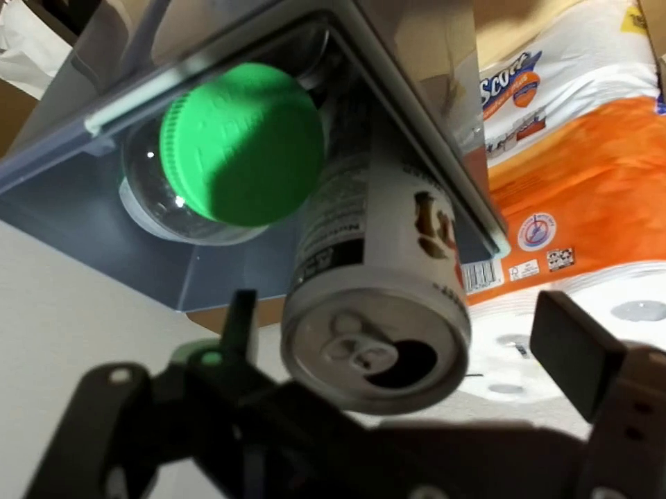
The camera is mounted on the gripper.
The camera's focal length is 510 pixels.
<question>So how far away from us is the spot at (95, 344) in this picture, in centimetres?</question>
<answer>Estimated at 110.3 cm.</answer>
